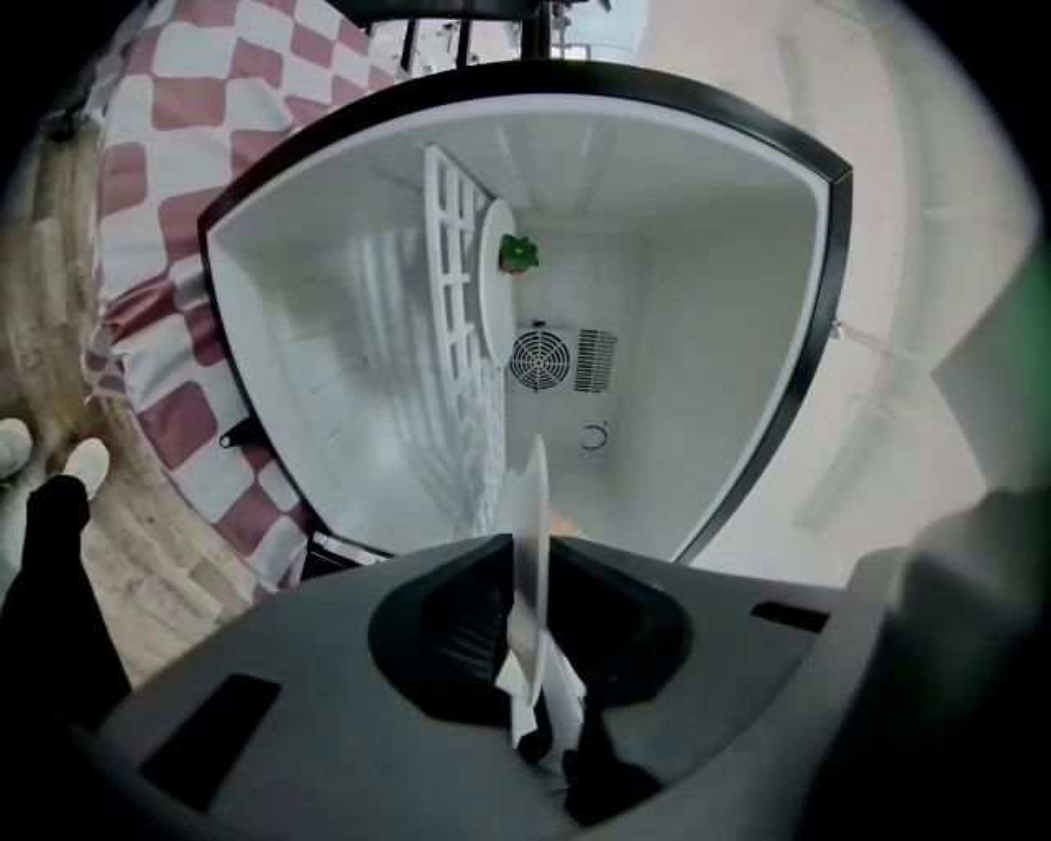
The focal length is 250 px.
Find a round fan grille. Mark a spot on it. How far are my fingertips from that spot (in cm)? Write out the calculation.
Where the fingertips would meet: at (541, 531), depth ≈ 11.0 cm
Round fan grille: at (542, 355), depth ≈ 30.9 cm
Forward = object depth − fingertip depth = 30.9 − 11.0 = 19.9 cm
Right of the fingertips ≈ 1.5 cm
Down from the fingertips ≈ -13.3 cm
Total distance = √(forward² + right² + down²) = √(19.9² + 1.5² + (-13.3)²) = 24.0 cm
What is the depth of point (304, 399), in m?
0.22
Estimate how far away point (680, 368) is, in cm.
20.1
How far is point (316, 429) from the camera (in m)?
0.24
